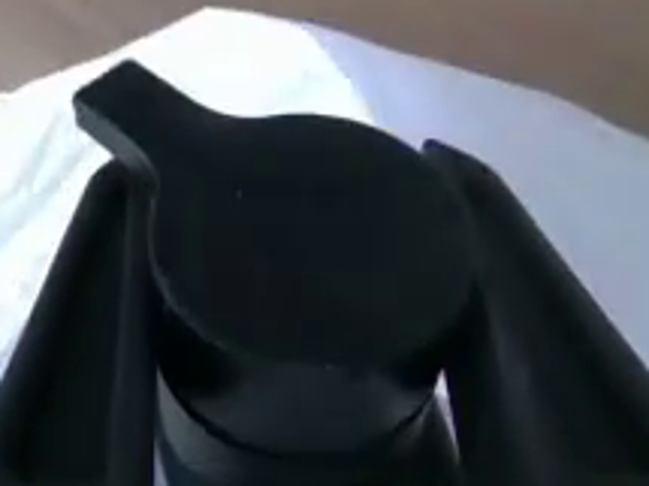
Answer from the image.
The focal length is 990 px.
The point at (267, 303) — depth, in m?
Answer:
0.098 meters
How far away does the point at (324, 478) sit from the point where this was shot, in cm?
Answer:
10.7 centimeters
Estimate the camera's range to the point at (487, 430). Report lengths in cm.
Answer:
9.6 centimeters
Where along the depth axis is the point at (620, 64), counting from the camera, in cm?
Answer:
31.7 centimeters
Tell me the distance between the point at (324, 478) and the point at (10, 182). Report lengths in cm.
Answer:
15.9 centimeters
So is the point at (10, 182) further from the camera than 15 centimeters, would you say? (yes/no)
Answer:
Yes
